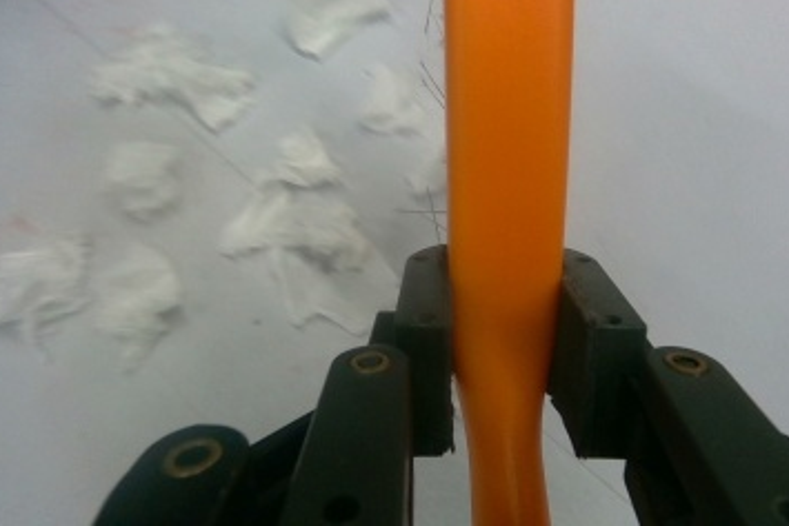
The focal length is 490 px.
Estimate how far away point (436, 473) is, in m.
0.20
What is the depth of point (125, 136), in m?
0.26
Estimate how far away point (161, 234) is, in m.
0.24
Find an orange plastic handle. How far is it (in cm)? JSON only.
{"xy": [510, 29], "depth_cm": 7.7}
